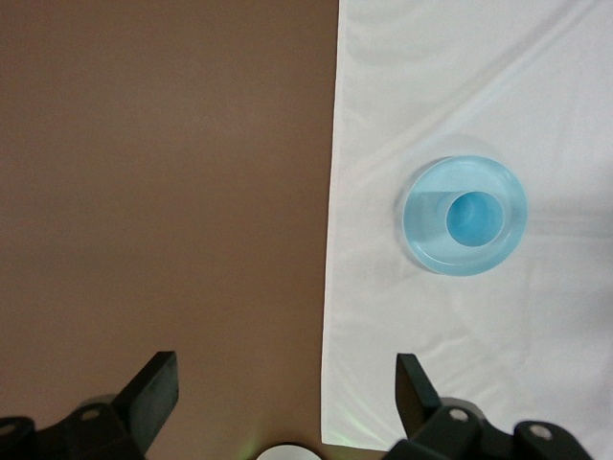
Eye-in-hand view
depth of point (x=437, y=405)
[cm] 11.4
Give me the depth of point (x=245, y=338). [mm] 632
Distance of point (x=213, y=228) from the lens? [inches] 23.4
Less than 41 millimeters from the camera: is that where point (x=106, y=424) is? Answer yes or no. No
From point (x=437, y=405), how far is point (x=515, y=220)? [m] 0.523
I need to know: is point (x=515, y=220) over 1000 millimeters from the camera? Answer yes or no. No
